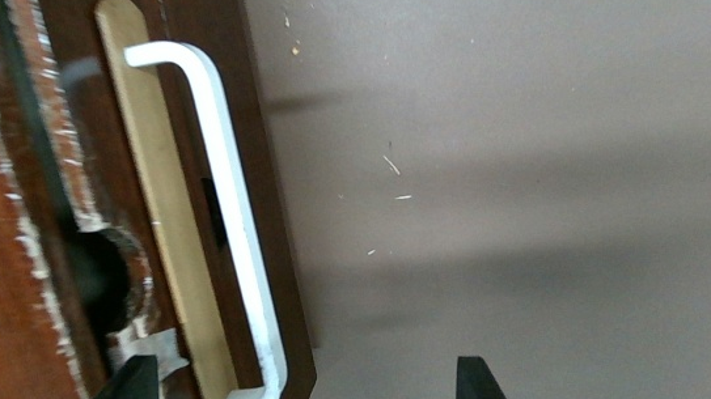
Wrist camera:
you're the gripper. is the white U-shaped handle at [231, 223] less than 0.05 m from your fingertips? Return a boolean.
false
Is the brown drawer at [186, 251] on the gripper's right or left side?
left
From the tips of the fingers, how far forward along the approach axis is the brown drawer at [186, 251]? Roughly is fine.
0.04 m
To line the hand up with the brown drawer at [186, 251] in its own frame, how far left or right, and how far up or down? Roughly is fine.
left by 0.05 m; up by 0.03 m
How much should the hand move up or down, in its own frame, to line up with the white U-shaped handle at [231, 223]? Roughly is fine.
up by 0.04 m
